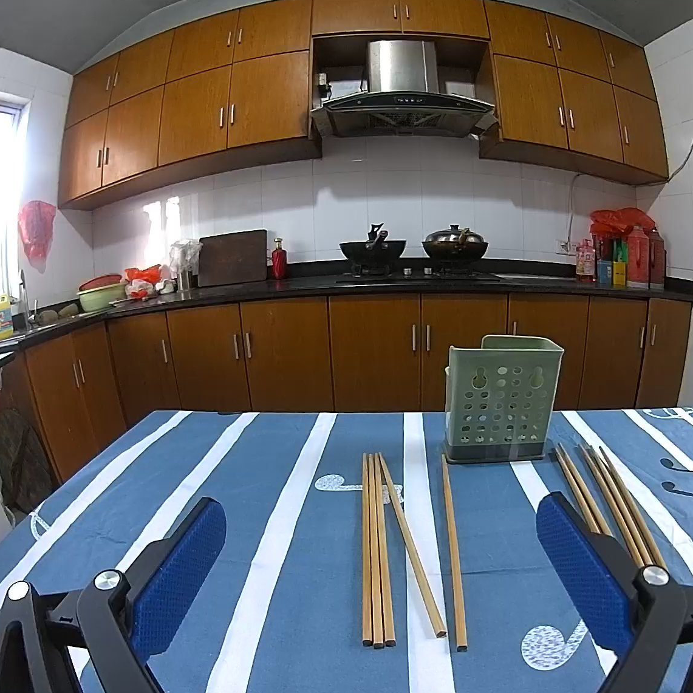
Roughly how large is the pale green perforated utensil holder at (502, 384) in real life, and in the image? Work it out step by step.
Physical size ≈ 15.4 cm
Edges: (502, 461), (505, 335)
Apparent size = √((505 - 502)² + (461 - 335)²) = 126 px
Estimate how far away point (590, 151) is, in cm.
141.5
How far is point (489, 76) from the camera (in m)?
1.352
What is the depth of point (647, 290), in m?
1.521
